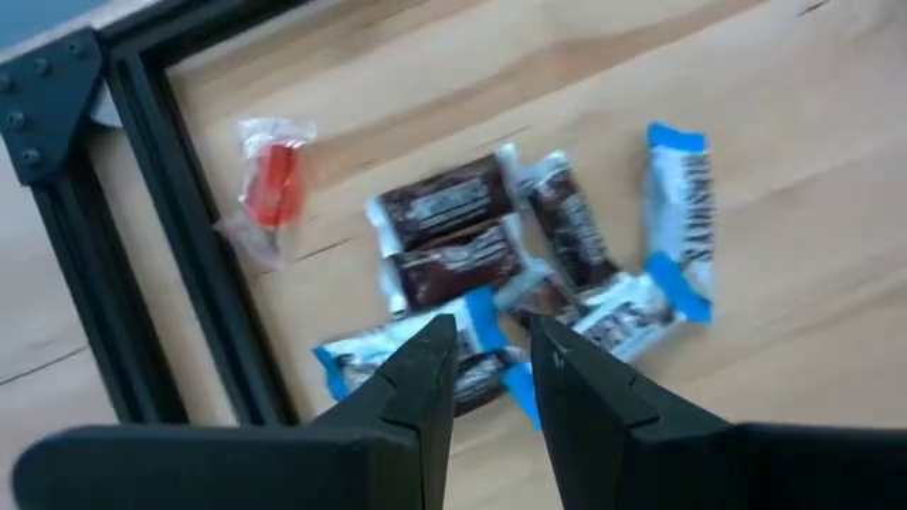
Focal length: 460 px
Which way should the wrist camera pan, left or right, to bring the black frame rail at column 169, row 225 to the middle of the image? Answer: left
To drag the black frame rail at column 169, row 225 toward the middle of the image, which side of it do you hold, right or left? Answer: right
